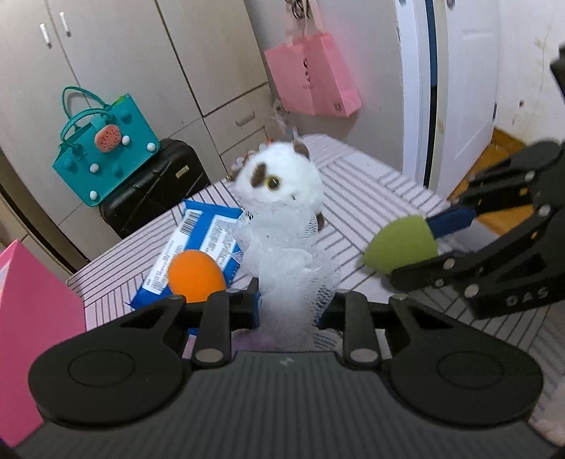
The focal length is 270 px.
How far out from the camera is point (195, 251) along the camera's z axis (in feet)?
0.585

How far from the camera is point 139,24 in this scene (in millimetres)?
580

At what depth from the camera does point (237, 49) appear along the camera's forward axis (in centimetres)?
86.0

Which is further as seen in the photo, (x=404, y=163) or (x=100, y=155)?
(x=404, y=163)

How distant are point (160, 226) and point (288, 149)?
176mm

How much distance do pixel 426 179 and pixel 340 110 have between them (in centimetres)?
42.6

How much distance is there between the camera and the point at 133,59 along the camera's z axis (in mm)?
633

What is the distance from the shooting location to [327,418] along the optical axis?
38 millimetres

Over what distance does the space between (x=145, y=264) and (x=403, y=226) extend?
9.37 inches

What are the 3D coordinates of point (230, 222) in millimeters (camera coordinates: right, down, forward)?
(-48, 4, 231)

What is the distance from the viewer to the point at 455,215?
6.02 inches

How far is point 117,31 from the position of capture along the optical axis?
0.544 metres

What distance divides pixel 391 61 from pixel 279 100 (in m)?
0.570

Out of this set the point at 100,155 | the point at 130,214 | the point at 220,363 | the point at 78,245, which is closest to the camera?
the point at 220,363

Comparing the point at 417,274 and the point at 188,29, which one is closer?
the point at 417,274

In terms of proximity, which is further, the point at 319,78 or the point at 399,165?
the point at 399,165

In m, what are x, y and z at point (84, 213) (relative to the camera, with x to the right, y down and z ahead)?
(-0.699, -0.018, 0.725)

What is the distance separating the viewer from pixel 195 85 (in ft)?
2.738

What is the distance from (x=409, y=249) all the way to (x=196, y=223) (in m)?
0.178

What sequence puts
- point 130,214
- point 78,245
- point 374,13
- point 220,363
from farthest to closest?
point 78,245, point 130,214, point 374,13, point 220,363

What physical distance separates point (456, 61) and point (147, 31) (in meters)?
0.975

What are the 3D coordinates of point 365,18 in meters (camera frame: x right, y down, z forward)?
(0.207, -0.512, 0.507)

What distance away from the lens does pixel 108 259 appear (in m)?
0.260
